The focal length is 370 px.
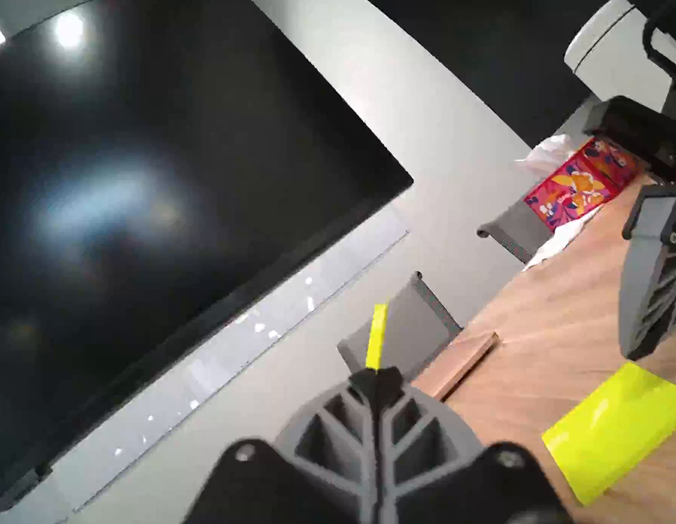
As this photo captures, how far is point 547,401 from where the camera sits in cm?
25.9

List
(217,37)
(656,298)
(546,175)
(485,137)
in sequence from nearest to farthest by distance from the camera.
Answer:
1. (656,298)
2. (217,37)
3. (546,175)
4. (485,137)

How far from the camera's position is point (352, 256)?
259.9 cm

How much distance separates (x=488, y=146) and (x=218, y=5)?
2588mm

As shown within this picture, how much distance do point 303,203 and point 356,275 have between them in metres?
2.244

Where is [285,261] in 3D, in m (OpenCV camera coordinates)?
(-0.043, -0.001, 0.302)

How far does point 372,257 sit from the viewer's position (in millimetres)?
2600

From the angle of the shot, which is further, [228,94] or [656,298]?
[228,94]

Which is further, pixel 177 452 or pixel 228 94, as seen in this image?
pixel 177 452

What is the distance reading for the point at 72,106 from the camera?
0.955ft

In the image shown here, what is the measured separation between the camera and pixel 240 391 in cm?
230.6

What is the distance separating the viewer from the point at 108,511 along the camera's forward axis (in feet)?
6.421

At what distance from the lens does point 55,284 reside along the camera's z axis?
247 mm

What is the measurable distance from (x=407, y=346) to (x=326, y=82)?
41.37 inches

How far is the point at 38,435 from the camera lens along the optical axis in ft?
0.699

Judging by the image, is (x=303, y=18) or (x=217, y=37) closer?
(x=217, y=37)

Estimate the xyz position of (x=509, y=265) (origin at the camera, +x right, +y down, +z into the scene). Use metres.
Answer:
(1.228, 0.013, 2.517)

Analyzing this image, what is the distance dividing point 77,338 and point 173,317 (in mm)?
66

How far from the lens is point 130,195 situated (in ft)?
0.929

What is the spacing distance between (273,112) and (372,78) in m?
2.612

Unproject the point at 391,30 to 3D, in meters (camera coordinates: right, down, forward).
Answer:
(0.372, -1.694, 2.586)

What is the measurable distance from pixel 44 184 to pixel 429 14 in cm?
140.5

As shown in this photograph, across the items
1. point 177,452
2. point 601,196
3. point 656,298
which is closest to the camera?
point 656,298
